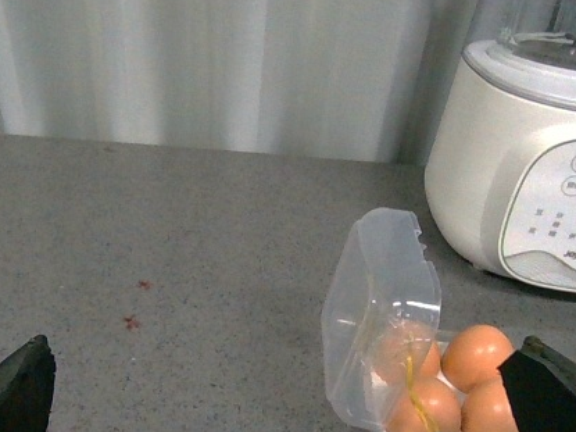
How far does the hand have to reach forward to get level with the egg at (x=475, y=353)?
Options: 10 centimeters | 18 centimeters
18 centimeters
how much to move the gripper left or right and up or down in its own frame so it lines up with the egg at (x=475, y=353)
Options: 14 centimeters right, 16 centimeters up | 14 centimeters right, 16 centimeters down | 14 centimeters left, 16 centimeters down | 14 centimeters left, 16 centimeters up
14 centimeters right, 16 centimeters down
